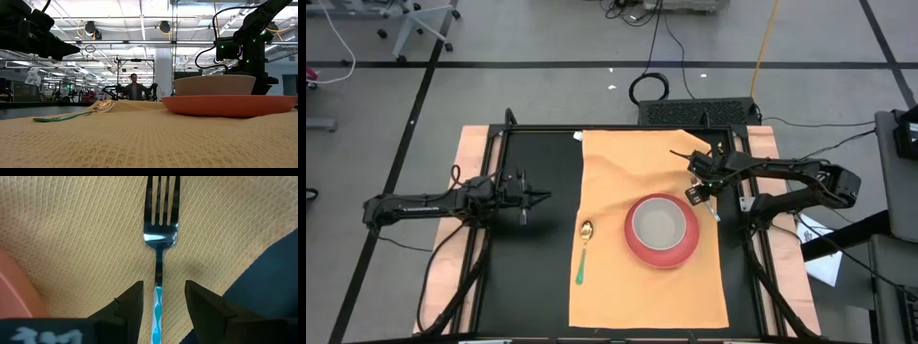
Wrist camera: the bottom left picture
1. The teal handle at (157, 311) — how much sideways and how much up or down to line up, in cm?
left 0.5 centimeters, down 2.3 centimeters
